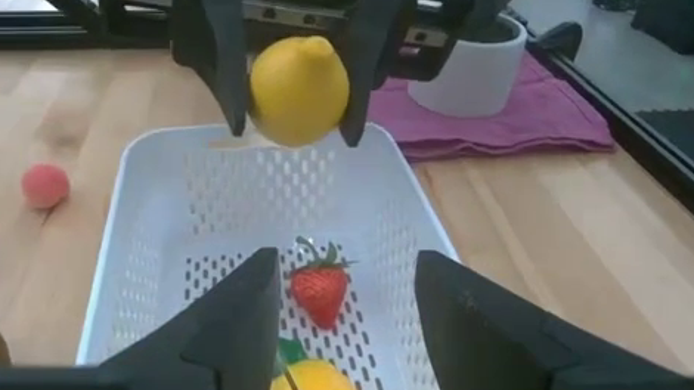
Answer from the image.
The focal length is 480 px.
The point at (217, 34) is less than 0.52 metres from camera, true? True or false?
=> true
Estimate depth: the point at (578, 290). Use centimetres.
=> ~32.8 centimetres
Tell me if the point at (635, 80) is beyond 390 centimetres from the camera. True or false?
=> false
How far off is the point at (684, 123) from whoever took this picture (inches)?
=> ~90.1 inches
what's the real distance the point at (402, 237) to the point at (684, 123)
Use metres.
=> ~2.519 metres
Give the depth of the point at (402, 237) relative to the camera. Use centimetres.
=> ~26.9 centimetres
